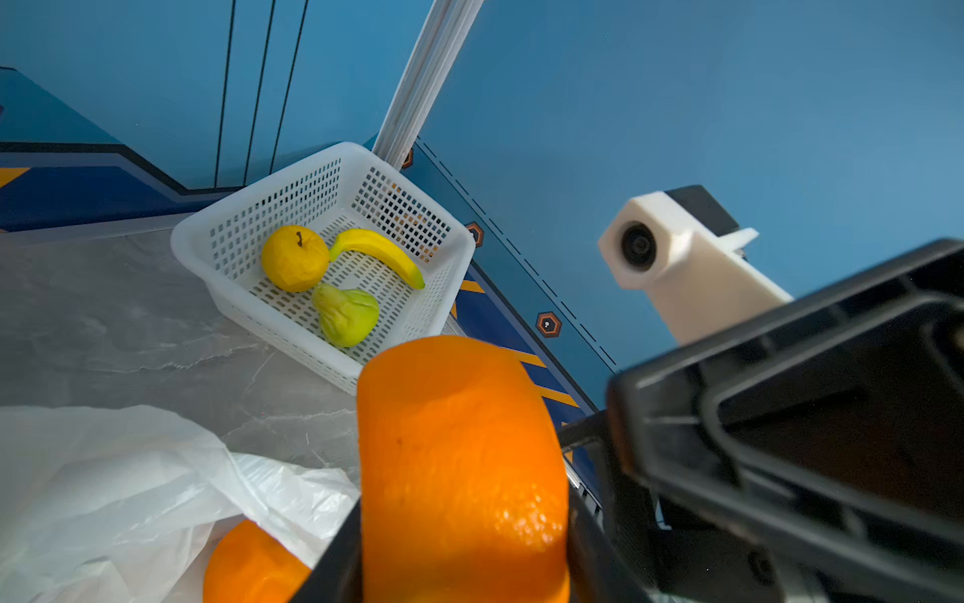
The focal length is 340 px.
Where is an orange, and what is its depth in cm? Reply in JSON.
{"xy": [463, 468], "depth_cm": 6.8}
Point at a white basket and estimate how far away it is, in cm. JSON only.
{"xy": [339, 191], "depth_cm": 56.8}
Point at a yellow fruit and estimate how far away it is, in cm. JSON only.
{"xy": [296, 249], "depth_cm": 40.8}
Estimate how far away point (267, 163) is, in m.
0.493
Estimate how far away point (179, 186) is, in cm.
43.0
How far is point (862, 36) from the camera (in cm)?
31.3
